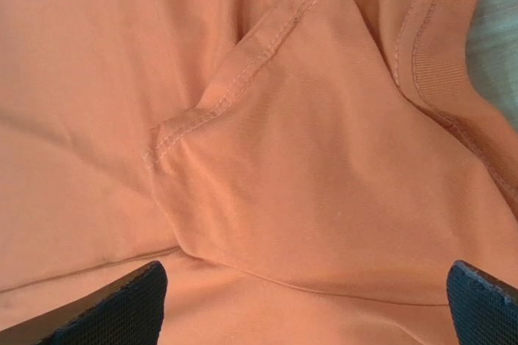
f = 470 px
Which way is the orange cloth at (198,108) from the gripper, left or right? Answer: left
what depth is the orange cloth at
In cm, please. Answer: around 27.8 centimeters
